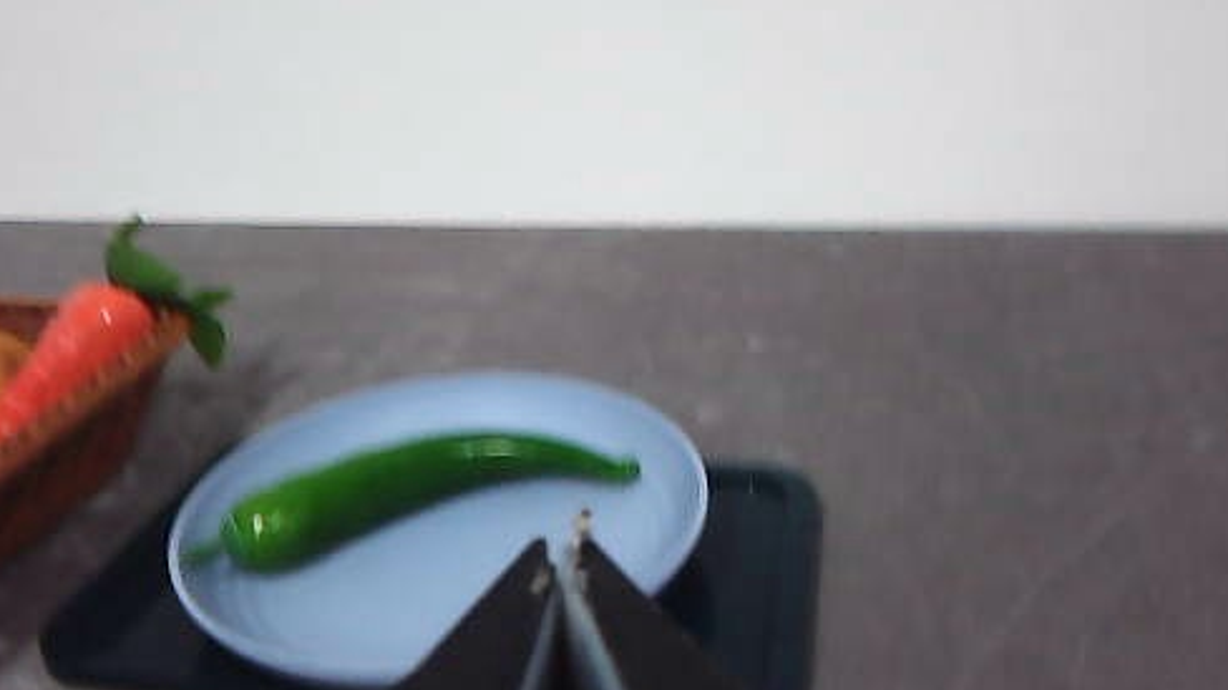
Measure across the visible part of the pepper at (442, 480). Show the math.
Real size ≈ 15.5 cm
Opposite edges: (192, 545), (579, 445)
Apparent size = sqrt((579 - 192)^2 + (545 - 445)^2) = 400 px
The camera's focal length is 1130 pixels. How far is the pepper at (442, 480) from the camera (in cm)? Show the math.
Distance from the camera = focal length * real size / apparent size = 1130 * 15.5 / 400 = 43.8 cm
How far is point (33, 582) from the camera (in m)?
0.447
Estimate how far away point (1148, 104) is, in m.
0.663
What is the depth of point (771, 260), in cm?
69.4
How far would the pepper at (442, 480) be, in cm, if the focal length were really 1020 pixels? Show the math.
Distance from the camera = focal length * real size / apparent size = 1020 * 15.5 / 400 = 39.5 cm
